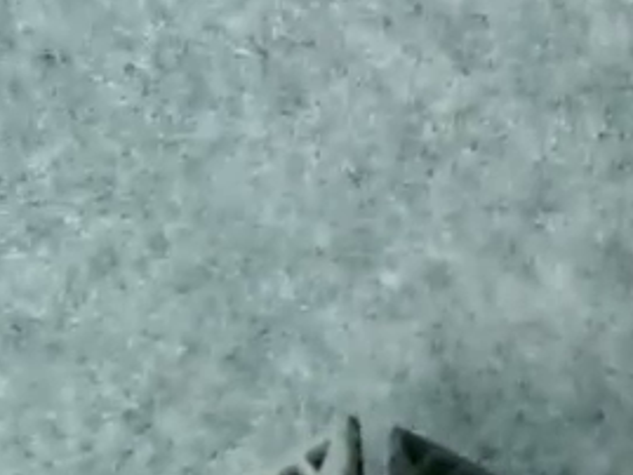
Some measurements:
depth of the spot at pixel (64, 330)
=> 6.7 inches.
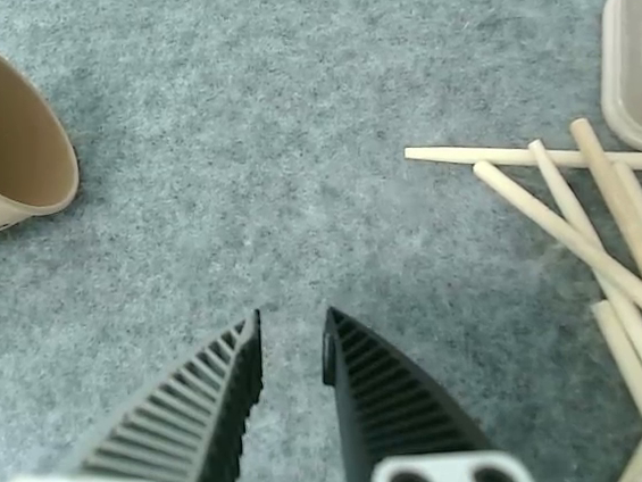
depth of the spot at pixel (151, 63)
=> 8.4 inches.
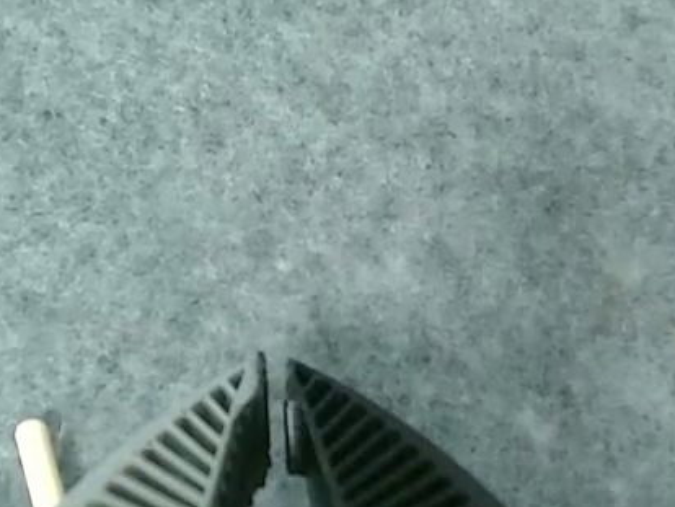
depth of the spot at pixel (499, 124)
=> 7.0 inches.
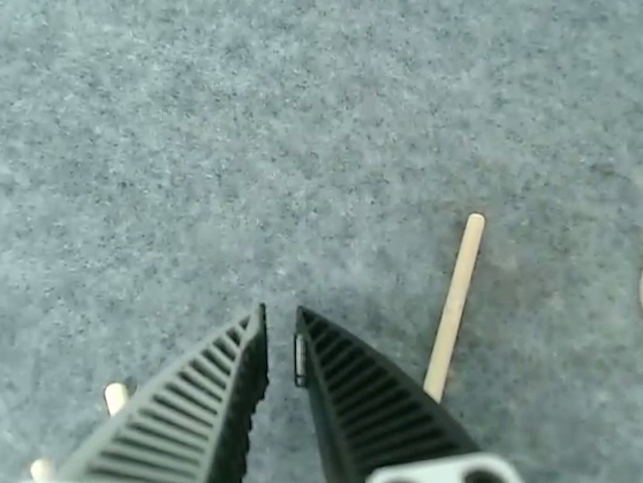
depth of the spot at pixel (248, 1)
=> 7.3 inches.
